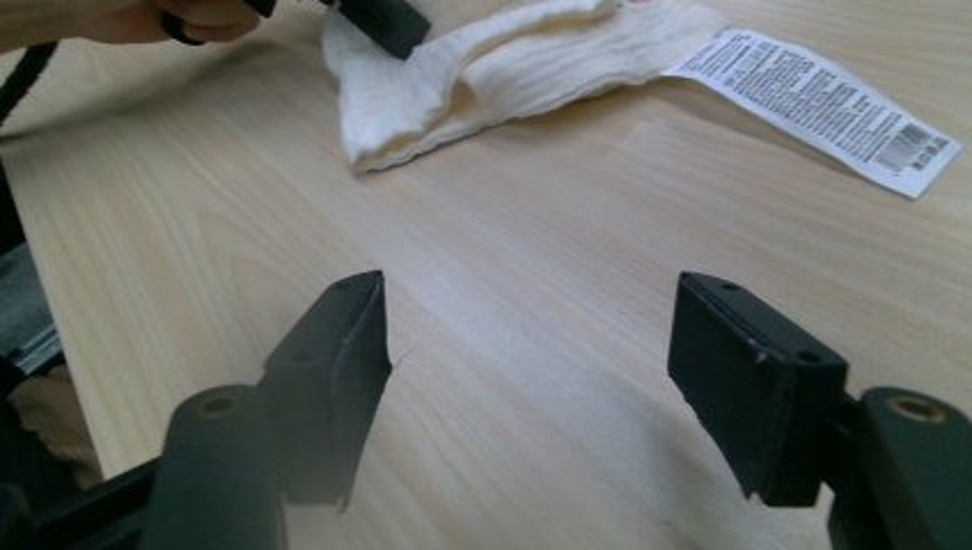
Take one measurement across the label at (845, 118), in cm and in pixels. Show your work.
Physical size: about 9.5 cm
Edges: (705, 45), (943, 169)
Apparent size = sqrt((943 - 705)^2 + (169 - 45)^2) = 268 px
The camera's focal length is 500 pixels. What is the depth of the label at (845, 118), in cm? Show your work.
Depth = focal length * physical size / apparent size = 500 * 9.5 / 268 = 17.7 cm
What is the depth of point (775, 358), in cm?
6.7
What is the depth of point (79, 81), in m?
0.35
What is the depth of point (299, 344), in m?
0.07
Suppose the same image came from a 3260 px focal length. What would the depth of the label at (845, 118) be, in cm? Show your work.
Depth = focal length * physical size / apparent size = 3260 * 9.5 / 268 = 115.6 cm
